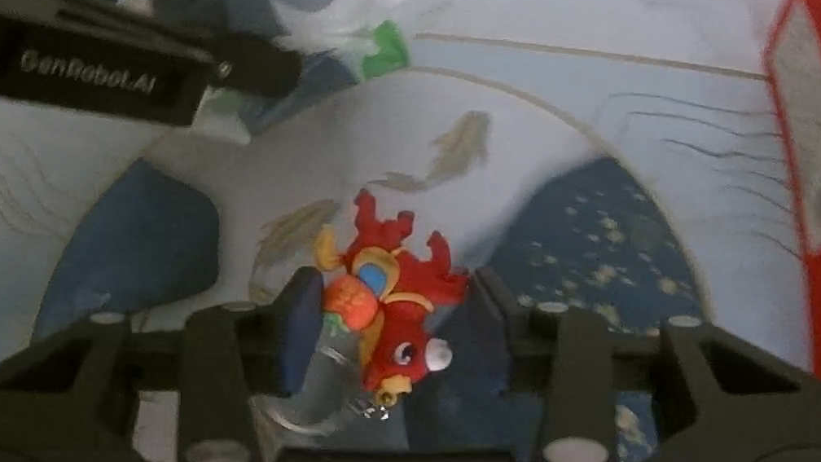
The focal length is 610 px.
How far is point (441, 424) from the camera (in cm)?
17.0
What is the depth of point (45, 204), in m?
0.230
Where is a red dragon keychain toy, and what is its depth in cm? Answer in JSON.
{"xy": [387, 291], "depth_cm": 13.7}
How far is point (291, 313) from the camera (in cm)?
10.4
